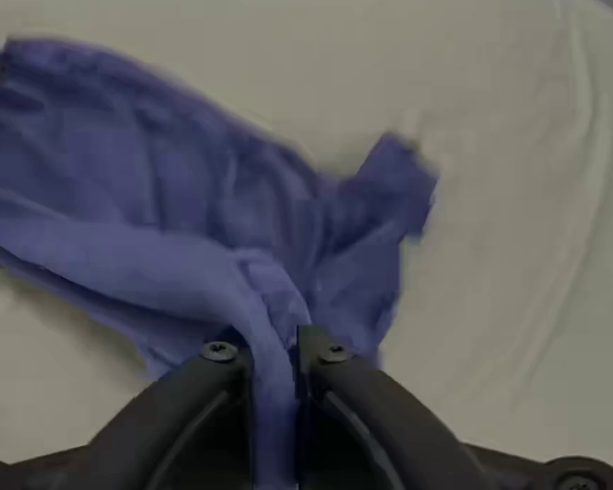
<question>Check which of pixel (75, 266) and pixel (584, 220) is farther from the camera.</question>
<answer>Pixel (584, 220)</answer>
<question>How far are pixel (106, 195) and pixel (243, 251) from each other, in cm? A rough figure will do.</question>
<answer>9 cm</answer>
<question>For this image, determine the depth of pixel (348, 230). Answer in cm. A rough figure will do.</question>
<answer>30 cm</answer>
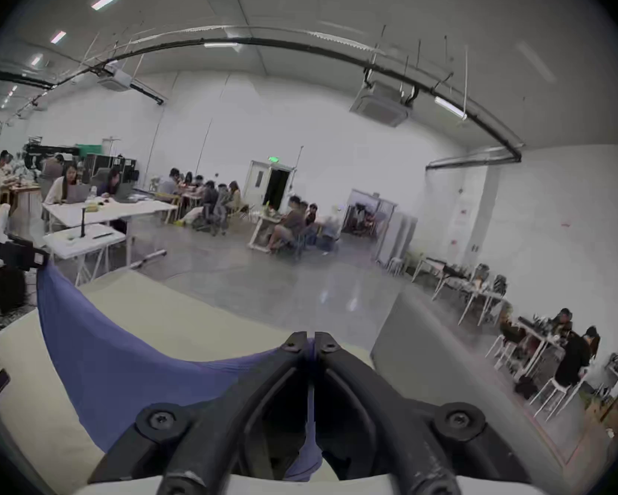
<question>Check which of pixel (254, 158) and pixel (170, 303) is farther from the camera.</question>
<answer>Pixel (254, 158)</answer>
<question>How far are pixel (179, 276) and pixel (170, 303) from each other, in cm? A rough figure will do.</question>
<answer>150 cm</answer>
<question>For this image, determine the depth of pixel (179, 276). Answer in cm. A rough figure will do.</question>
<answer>243 cm</answer>
